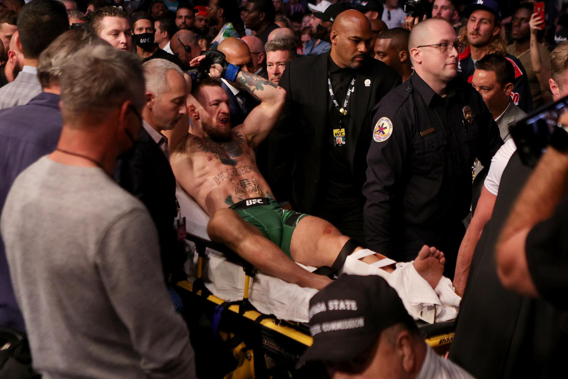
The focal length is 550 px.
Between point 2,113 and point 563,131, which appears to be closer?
point 563,131

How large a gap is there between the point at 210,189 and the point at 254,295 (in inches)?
43.0

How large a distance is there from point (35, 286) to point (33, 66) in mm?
1655

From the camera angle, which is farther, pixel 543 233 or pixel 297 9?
pixel 297 9

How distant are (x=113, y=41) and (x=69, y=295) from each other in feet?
10.2

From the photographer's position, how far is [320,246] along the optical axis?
3404mm

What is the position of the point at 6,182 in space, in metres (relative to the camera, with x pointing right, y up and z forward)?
(-1.03, 0.03, 2.06)

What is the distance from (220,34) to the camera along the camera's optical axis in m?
6.15

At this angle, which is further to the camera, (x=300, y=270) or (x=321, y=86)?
(x=321, y=86)

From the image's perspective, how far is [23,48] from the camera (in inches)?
109

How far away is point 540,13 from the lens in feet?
16.5

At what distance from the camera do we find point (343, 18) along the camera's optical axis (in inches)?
164

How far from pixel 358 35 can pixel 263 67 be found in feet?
6.24

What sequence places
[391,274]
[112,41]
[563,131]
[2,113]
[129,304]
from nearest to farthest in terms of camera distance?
1. [563,131]
2. [129,304]
3. [2,113]
4. [391,274]
5. [112,41]

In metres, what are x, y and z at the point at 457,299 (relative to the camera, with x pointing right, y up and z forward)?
(0.89, -0.57, 2.81)

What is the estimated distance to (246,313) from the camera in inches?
118

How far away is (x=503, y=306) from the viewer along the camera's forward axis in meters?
1.73

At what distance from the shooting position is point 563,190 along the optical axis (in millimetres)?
1033

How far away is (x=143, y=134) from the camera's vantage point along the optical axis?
2468 millimetres

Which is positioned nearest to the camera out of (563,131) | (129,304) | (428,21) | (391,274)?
(563,131)

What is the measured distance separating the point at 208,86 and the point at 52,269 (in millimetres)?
2911

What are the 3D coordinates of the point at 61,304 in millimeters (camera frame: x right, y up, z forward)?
(-580, -300, 1437)

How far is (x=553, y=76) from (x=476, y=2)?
12.0 ft
